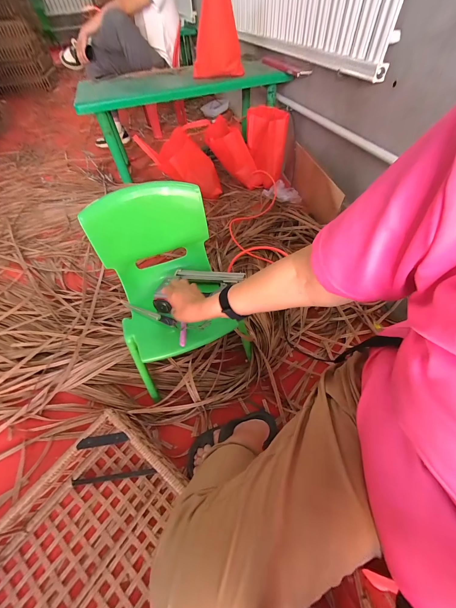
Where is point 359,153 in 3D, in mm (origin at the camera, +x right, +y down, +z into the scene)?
(716, -814, 1297)

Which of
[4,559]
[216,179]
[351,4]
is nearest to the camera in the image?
[4,559]

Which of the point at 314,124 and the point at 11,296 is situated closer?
the point at 11,296

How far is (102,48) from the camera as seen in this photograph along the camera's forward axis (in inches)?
70.95

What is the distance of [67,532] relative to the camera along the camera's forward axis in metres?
0.59

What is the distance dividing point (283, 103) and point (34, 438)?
7.654 feet

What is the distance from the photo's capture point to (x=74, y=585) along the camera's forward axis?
52.8 centimetres

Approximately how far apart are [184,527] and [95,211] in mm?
594

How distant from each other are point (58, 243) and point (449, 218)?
1.58 meters

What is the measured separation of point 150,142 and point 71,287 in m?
1.80

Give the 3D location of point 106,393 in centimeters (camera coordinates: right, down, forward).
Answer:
(-39.1, 29.2, 76.1)

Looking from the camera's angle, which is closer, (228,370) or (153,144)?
(228,370)

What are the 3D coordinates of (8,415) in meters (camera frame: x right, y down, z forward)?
(-0.687, 0.351, 0.737)

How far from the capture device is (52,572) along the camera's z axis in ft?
1.78

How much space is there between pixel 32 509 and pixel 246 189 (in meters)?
1.75

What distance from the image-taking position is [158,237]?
66.3cm

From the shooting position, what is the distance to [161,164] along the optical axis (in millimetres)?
1342

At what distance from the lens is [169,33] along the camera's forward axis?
1851 mm

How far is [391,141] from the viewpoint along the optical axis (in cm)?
101.2

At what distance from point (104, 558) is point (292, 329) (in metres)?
0.80

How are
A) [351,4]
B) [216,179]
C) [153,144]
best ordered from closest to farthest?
[351,4]
[216,179]
[153,144]

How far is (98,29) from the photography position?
1.77 meters

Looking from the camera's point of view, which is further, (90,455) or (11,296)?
(11,296)
